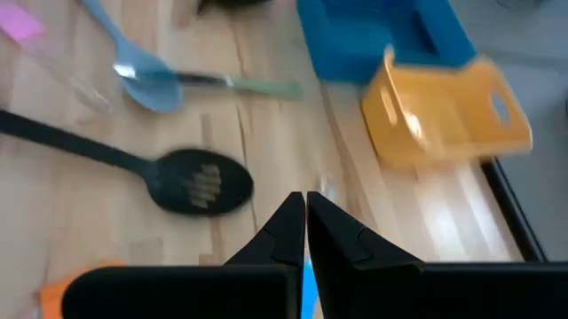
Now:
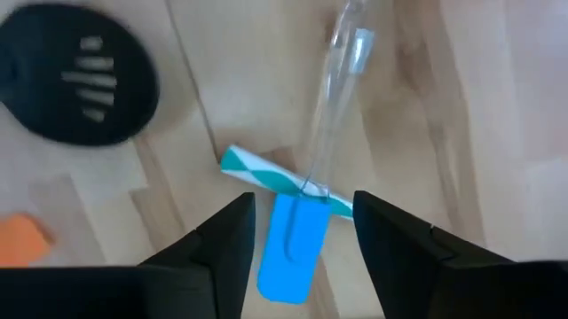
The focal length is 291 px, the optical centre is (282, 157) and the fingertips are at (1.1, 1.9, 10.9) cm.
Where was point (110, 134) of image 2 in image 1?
[203, 211]
